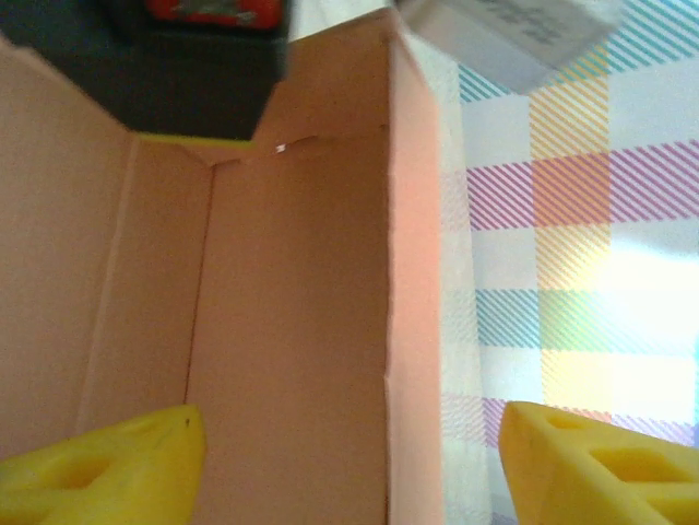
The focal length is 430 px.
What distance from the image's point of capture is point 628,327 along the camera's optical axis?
0.548 m

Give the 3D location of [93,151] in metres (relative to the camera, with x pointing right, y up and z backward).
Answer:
(-0.087, 0.039, -0.147)

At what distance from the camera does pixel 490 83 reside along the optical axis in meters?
0.558

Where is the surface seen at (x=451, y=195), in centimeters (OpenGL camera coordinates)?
(12.9, 8.3, -51.7)

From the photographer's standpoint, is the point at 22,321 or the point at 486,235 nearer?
the point at 22,321

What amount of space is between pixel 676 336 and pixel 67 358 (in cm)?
63.6

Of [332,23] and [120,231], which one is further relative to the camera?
[332,23]

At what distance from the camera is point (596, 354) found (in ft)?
1.881

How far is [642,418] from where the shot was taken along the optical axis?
22.19 inches

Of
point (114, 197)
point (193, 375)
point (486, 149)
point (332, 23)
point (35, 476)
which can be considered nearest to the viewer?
point (35, 476)

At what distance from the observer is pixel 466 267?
0.568 metres

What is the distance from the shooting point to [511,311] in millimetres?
613

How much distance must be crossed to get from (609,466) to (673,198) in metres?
0.555

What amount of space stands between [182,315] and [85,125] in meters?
0.080

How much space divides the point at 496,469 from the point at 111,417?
0.678 metres

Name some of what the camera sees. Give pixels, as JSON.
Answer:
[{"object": "paper box", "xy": [295, 328]}]

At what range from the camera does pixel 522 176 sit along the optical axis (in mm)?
566

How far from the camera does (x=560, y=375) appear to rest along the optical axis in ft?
1.975
